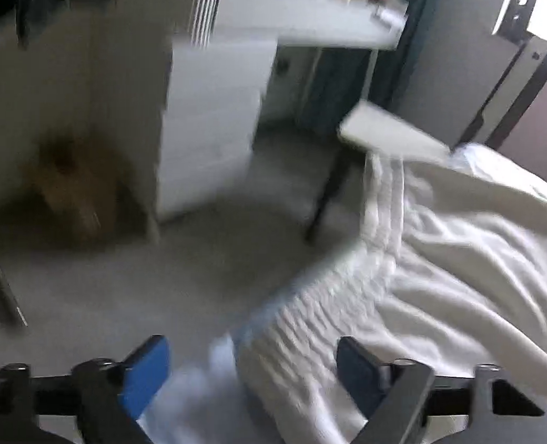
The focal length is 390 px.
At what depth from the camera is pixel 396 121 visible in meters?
1.351

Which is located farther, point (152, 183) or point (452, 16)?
point (452, 16)

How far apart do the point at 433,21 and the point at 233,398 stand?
1942 millimetres

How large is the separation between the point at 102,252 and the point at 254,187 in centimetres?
66.7

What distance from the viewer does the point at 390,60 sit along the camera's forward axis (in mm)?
1732

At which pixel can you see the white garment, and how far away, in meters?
[486,261], 0.357 meters

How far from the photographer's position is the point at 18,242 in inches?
41.69

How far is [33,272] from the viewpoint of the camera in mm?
997

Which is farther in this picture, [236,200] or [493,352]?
[236,200]

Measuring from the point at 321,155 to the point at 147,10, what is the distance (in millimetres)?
1222

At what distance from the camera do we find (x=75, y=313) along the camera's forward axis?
94.4 cm

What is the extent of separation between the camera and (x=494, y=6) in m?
1.411

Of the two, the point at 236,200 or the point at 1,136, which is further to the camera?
the point at 236,200

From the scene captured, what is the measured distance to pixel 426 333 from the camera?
0.895 feet

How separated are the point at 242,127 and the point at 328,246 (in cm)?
52.6

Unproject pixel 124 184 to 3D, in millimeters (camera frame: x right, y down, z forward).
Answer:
(-466, -123, 1169)

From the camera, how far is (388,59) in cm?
173.5

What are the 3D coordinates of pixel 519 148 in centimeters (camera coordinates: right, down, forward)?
(113.2, -35.4, 152.4)
